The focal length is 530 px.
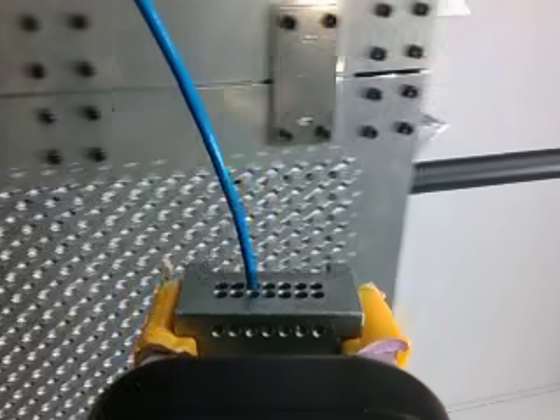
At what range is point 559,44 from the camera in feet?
4.09

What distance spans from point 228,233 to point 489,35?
0.99m

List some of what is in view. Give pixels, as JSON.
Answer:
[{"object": "connector", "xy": [268, 298]}]

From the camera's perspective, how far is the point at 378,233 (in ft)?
1.56

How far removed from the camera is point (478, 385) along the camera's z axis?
1.76 meters

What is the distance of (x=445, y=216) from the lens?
1.42 meters

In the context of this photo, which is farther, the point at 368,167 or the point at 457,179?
the point at 457,179

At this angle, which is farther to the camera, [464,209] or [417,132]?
[464,209]

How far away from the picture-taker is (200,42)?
0.37 metres

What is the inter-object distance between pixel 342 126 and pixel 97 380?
0.31m

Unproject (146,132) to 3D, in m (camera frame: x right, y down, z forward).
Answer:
(-0.098, -0.057, 0.385)

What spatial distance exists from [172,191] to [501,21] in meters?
1.04

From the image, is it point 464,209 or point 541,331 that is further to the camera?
point 541,331

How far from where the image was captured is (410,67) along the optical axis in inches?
16.27

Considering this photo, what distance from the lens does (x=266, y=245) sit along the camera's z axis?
453 millimetres

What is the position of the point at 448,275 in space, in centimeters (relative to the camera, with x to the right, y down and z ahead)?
(48.1, 18.8, 152.1)

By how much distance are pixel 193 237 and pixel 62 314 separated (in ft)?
0.42

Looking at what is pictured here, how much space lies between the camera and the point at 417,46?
1.338 ft
